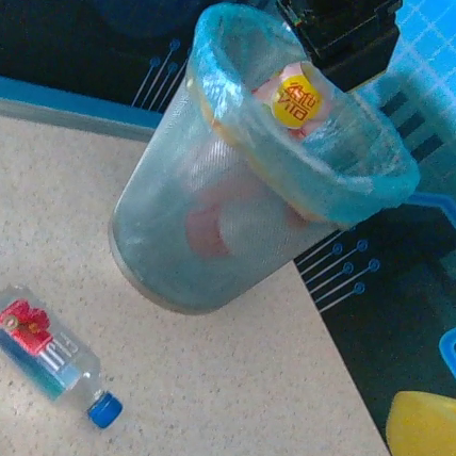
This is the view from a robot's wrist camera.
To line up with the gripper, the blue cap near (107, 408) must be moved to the right in this image.
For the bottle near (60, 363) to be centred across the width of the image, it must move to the right.
